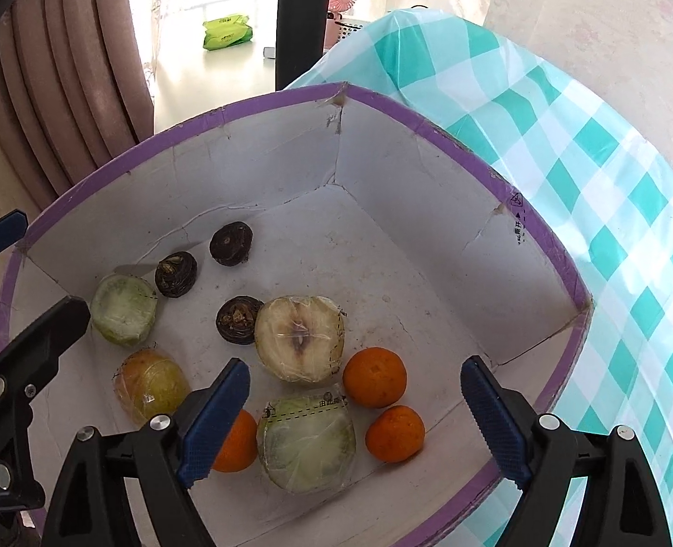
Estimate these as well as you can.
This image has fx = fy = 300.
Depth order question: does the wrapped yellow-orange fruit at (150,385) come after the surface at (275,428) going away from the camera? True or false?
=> True.
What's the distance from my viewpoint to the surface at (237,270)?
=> The surface at (237,270) sits about 25.0 centimeters away.
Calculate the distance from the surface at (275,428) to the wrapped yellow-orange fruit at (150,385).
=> Straight line: 9.8 centimeters.
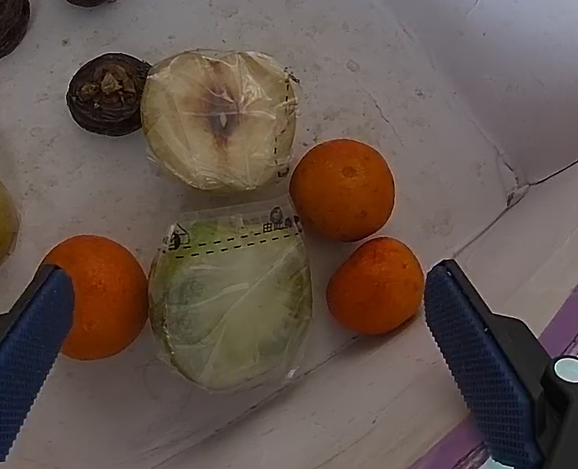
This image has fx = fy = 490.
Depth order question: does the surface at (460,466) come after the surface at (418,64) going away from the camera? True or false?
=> False.
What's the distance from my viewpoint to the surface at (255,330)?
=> The surface at (255,330) sits about 16.8 centimeters away.
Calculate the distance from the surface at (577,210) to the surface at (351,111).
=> Straight line: 11.6 centimeters.
